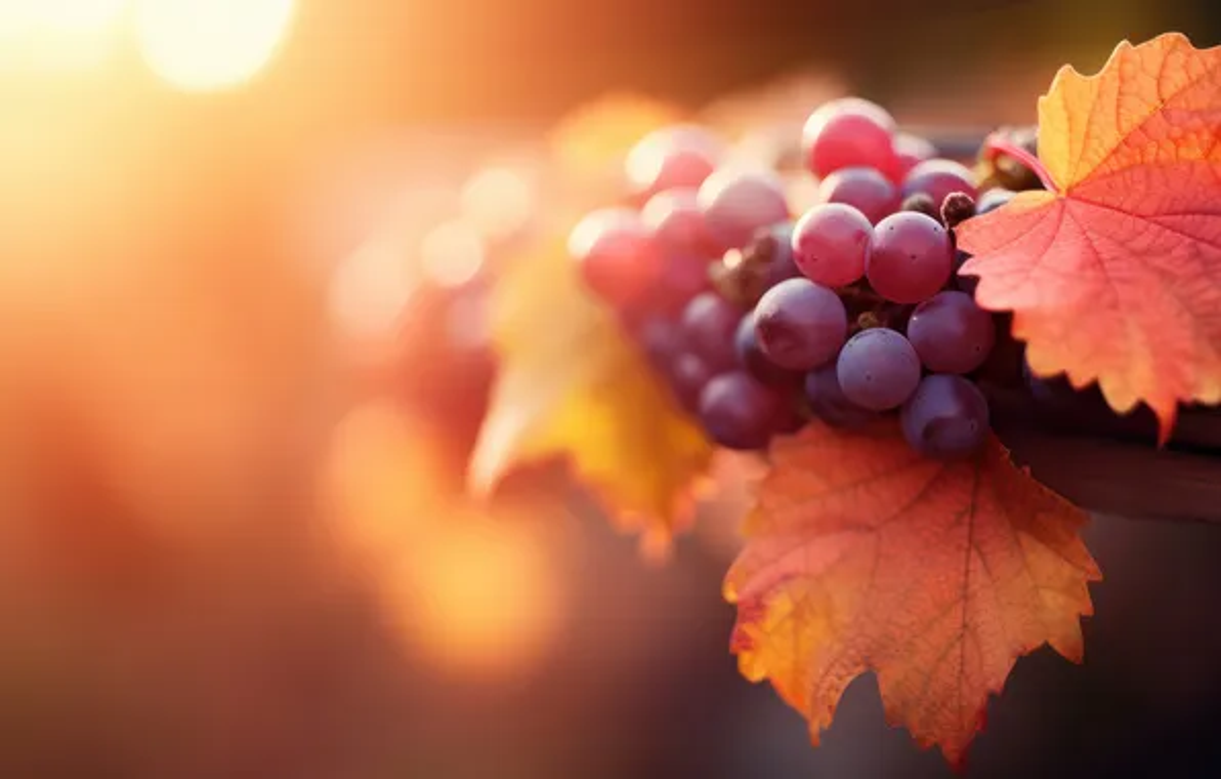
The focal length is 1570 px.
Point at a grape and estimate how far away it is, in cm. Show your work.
Position in the image: (615, 255)
Edge pixels: (593, 212), (640, 298)
Size in pixels = sqrt((640 - 593)^2 + (298 - 212)^2) = 98 px
True size: about 2.2 cm
Distance from the camera = focal length * true size / size in pixels = 1570 * 2.2 / 98 = 35.2 cm
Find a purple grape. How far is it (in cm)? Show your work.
Position in the image: (945, 417)
Edge pixels: (904, 406), (988, 429)
Size in pixels = sqrt((988 - 904)^2 + (429 - 406)^2) = 87 px
True size: about 1.6 cm
Distance from the camera = focal length * true size / size in pixels = 1570 * 1.6 / 87 = 28.9 cm
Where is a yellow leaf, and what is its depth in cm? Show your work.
Position in the image: (584, 402)
Edge pixels: (502, 279), (675, 529)
Size in pixels = sqrt((675 - 502)^2 + (529 - 279)^2) = 304 px
True size: about 7.5 cm
Distance from the camera = focal length * true size / size in pixels = 1570 * 7.5 / 304 = 38.7 cm
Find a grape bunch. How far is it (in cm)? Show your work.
Position in the image: (804, 283)
Edge pixels: (582, 222), (996, 337)
Size in pixels = sqrt((996 - 582)^2 + (337 - 222)^2) = 430 px
True size: about 8.5 cm
Distance from the camera = focal length * true size / size in pixels = 1570 * 8.5 / 430 = 31.0 cm
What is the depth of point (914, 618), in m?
0.287
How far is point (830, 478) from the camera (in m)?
0.301
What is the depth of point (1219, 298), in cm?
26.0
